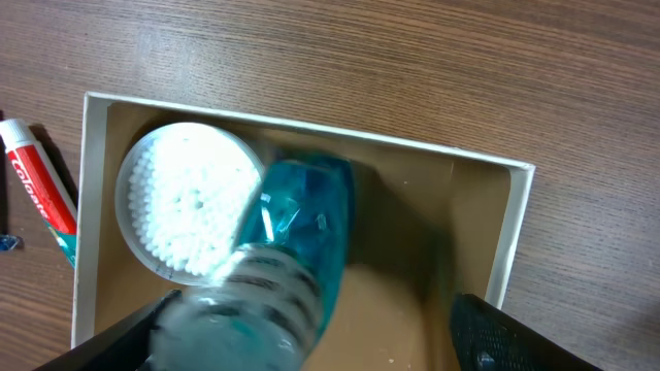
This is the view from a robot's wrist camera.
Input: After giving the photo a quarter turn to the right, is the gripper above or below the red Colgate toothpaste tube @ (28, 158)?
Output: below
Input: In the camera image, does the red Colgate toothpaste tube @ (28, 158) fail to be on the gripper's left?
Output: no
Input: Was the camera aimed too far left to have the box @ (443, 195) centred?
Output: yes
